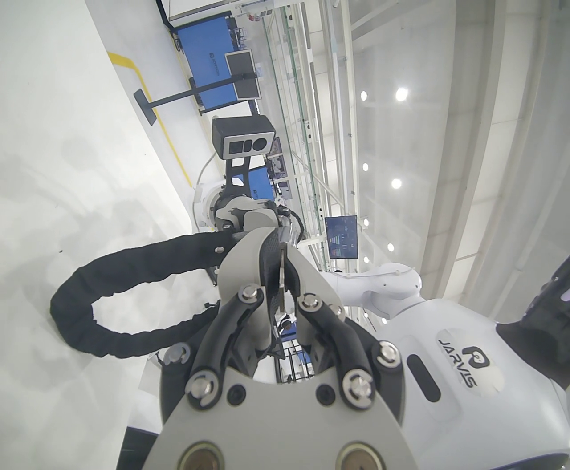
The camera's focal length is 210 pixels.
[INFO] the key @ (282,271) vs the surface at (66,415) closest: The key @ (282,271)
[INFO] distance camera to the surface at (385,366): 7 centimetres
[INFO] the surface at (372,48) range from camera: 398 centimetres
